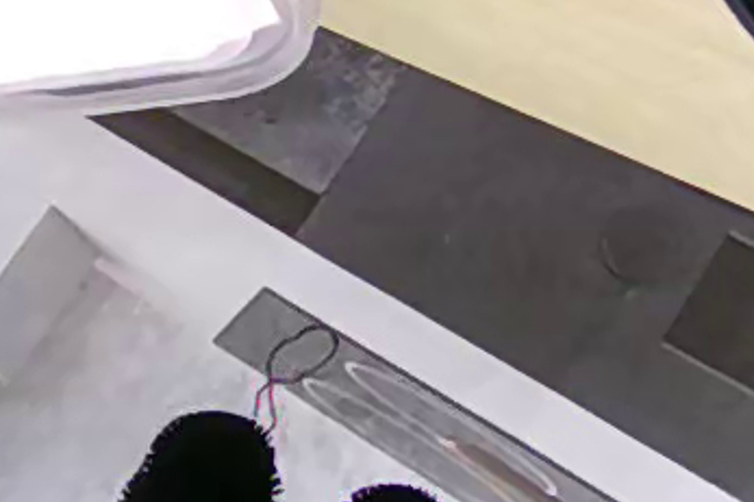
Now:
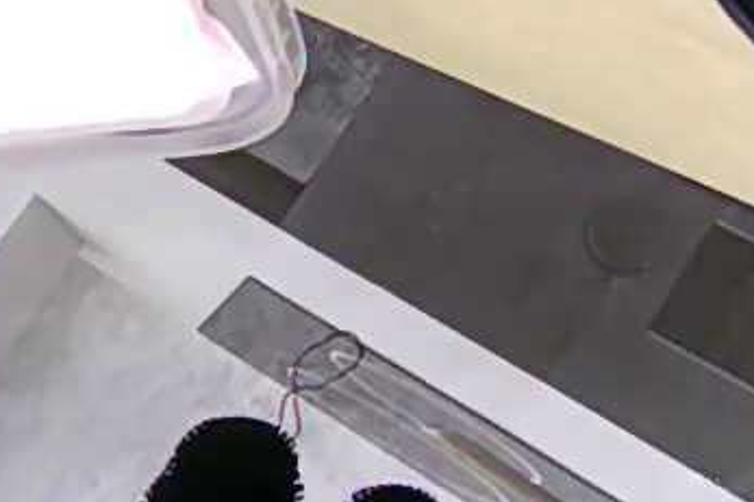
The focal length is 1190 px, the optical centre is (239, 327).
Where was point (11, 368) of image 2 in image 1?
[28, 378]
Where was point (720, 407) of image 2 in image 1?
[734, 418]
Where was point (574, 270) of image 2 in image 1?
[588, 281]
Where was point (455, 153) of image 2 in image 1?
[469, 164]
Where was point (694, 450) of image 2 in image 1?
[706, 460]
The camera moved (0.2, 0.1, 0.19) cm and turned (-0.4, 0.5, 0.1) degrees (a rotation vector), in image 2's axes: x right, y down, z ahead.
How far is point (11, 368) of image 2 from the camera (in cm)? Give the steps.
Same point in image 1: (28, 378)
Lens distortion: small
With the camera's turn undone = (28, 378) rotated by (0.4, -0.5, -0.1) degrees = (17, 370)
Disparity in x = 17 - 11 = 6 px, too small to triangulate
Estimated depth ≈ 61.7 cm
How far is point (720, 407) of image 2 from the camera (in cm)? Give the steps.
Same point in image 1: (734, 418)
Lens distortion: small
With the camera's turn undone = (734, 418) rotated by (0.4, -0.5, -0.1) degrees = (722, 408)
Disparity in x = 722 - 720 = 2 px, too small to triangulate
Estimated depth ≈ 47.4 cm
